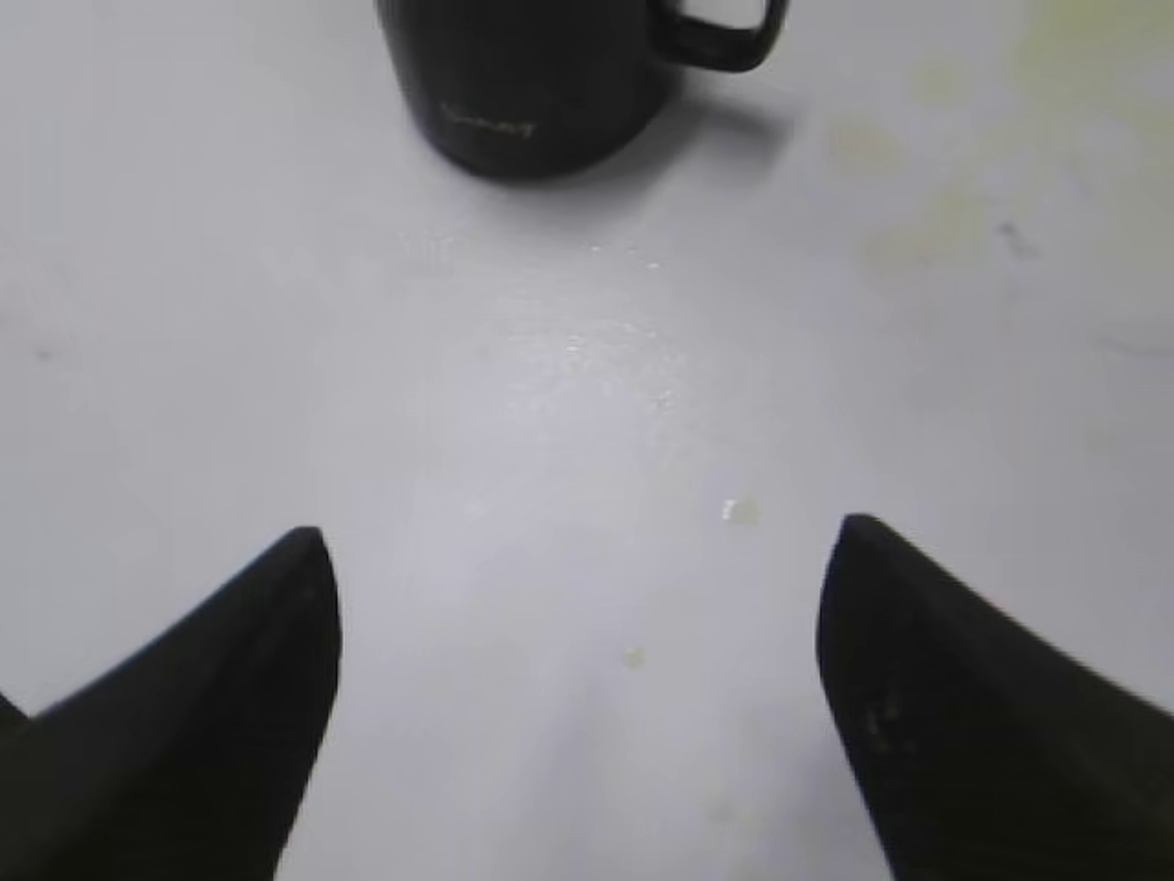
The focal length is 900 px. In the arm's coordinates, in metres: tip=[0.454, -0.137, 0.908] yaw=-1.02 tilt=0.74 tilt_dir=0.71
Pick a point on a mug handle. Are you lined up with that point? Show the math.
Mug handle: pixel (683, 37)
Where the gripper would land if lowered straight down: (639, 637)
Gap right in the image ≈ 0.019 m
Gap up in the image ≈ 0.155 m
Image right, in the arm's axes = (cos(yaw), sin(yaw)) = (cos(-1.02), sin(-1.02)) = (0.523, -0.852)
Image up, in the arm's axes = (-sin(yaw), cos(yaw)) = (0.852, 0.523)
Move = gap right × image right + gap up × image up = 0.019 × (0.523, -0.852) + 0.155 × (0.852, 0.523) = (0.142, 0.065) m
Target = tip + move = (0.454, -0.137) + (0.142, 0.065) = (0.596, -0.072) m
Length of the move = √(0.142² + 0.065²) = 0.156 m
Lined up (within 0.02 m)? 0.156 ≥ 0.02, so no
